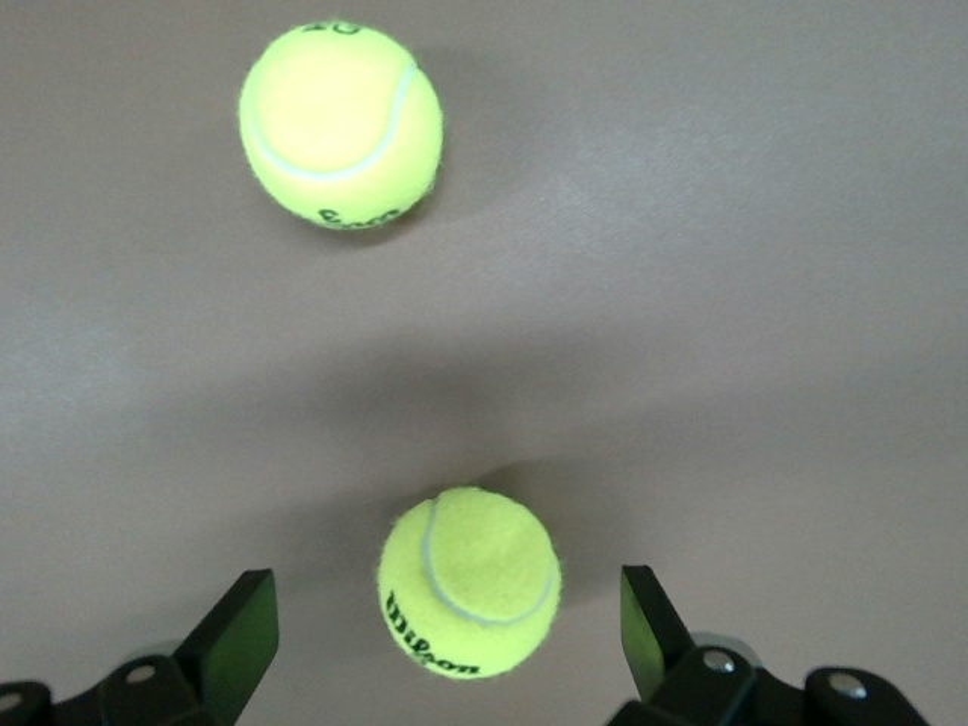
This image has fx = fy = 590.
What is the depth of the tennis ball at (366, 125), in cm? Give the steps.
Actual size ≈ 6.6 cm
Edge pixels: (239, 125), (442, 125)
Apparent size = 442 − 239 = 203 px
Distance = focal length × actual size / apparent size = 590 × 6.6 / 203 = 19.2 cm
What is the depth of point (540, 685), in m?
0.258
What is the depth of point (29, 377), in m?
0.252
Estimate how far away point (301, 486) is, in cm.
25.2
